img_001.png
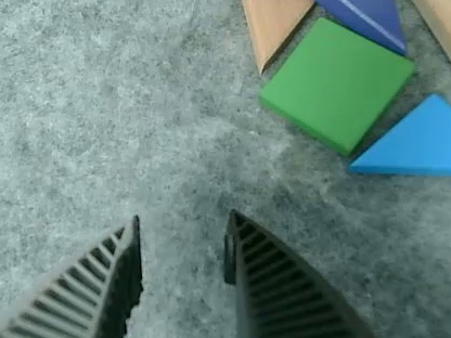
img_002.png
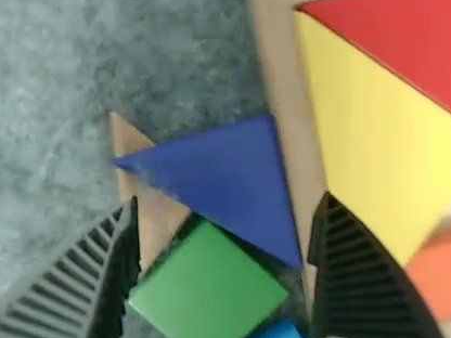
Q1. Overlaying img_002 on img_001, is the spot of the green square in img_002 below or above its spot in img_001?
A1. Below.

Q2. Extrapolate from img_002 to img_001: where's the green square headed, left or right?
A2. Right.

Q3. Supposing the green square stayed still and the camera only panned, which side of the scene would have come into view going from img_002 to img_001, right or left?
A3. Left.

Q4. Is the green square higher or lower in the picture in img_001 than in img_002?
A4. Higher.

